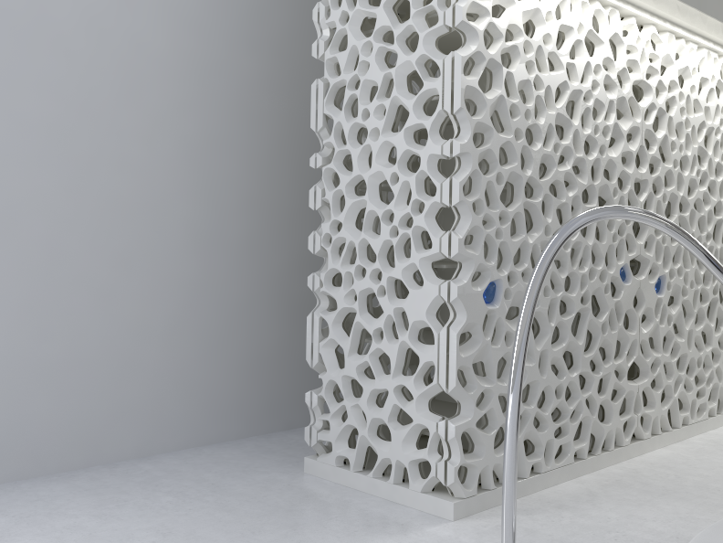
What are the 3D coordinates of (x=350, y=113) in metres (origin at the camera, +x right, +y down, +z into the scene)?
(-0.07, -0.98, 4.99)

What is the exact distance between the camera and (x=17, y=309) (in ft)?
16.4

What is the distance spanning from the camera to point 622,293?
5.55 meters

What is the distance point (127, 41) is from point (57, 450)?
8.80 feet

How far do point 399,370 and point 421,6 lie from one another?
2085mm

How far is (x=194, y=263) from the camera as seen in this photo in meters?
5.84

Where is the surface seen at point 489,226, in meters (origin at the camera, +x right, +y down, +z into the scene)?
(0.72, -0.26, 4.54)

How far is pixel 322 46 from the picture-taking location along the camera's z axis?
16.8 feet

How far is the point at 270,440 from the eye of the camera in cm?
614

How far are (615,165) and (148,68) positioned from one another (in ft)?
10.7

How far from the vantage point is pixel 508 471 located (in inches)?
130

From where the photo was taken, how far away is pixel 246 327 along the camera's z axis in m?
6.16

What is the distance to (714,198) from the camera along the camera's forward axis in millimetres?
6571

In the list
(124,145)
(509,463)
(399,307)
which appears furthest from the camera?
(124,145)

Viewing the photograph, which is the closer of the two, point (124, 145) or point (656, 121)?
point (124, 145)

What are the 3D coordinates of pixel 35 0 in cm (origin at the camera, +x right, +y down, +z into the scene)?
(-200, -166, 499)

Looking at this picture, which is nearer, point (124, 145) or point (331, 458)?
point (331, 458)

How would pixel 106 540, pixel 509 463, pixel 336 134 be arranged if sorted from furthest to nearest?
pixel 336 134 → pixel 106 540 → pixel 509 463

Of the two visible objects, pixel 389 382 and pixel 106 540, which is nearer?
pixel 106 540

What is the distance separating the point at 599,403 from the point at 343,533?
2.10 m

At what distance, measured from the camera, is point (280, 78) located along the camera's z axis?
629 centimetres

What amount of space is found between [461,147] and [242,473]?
2526 mm

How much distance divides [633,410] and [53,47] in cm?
456
